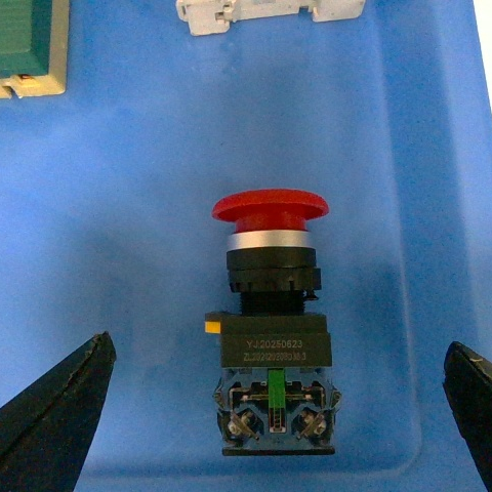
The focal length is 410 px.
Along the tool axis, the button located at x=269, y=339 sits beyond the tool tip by 12 mm.
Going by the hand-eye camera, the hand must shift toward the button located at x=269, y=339 down.
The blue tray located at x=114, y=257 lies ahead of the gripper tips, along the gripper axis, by 57 mm.
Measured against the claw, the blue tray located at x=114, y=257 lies left.
